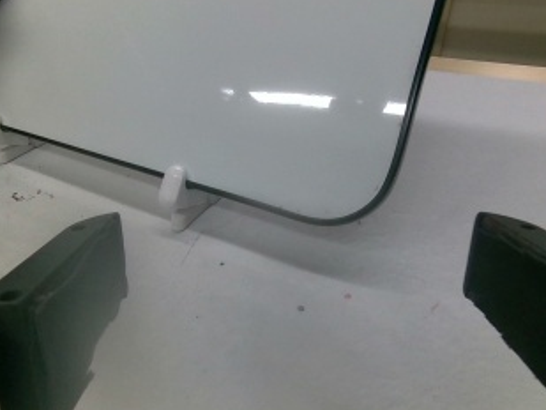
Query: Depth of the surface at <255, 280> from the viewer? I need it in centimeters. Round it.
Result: About 18 centimeters from the camera.
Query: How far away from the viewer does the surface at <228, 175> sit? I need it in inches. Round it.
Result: Maybe 7 inches.
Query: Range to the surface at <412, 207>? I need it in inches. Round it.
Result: Roughly 9 inches.
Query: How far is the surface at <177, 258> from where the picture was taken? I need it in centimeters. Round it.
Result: That's 20 centimeters.
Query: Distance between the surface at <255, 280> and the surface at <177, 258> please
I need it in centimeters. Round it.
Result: Straight line: 4 centimeters.
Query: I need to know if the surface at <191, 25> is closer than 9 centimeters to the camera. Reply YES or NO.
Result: NO
